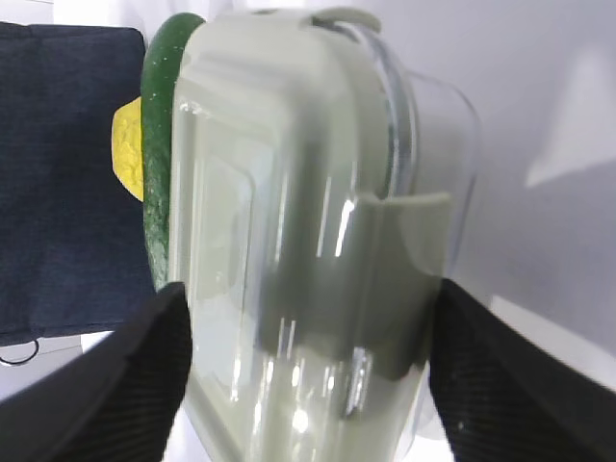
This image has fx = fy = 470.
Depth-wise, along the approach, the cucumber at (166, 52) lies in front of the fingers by 5.9 in.
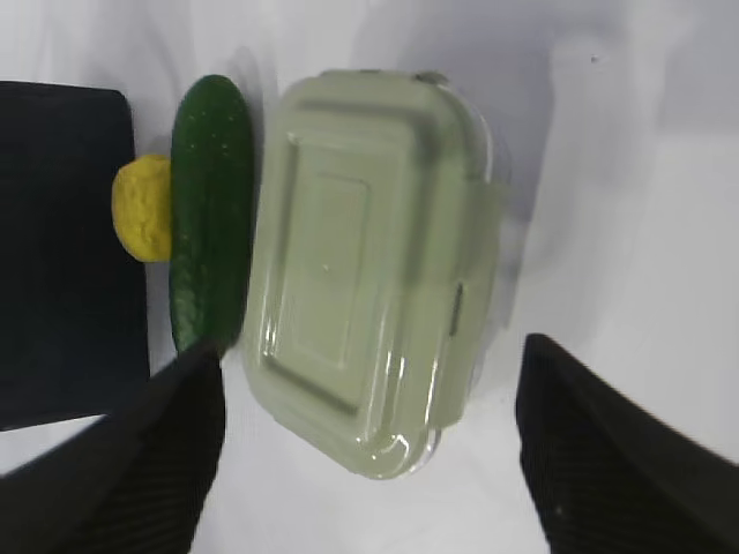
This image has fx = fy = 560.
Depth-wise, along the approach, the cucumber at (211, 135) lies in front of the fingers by 8.2 in.
